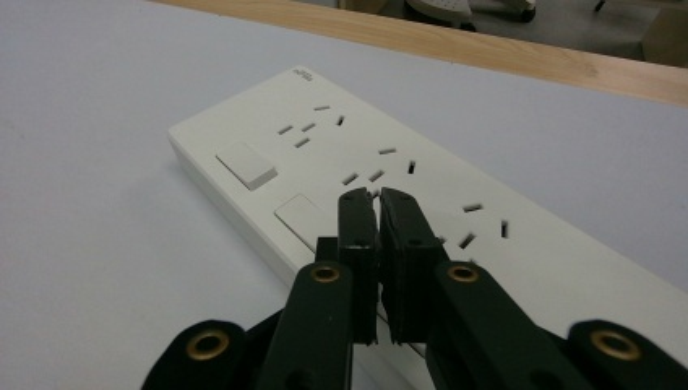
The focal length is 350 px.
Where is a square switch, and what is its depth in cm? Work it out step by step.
Position in the image: (245, 164)
Edges: (234, 175), (257, 152)
Size in the image = sqrt((257 - 234)**2 + (175 - 152)**2) = 33 px
Physical size ~ 1.4 cm
Distance = focal length * physical size / size in the image = 350 * 1.4 / 33 = 14.8 cm
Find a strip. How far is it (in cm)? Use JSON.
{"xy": [453, 202], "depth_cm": 13.6}
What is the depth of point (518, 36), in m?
1.536
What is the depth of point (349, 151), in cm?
15.5
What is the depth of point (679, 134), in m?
0.196
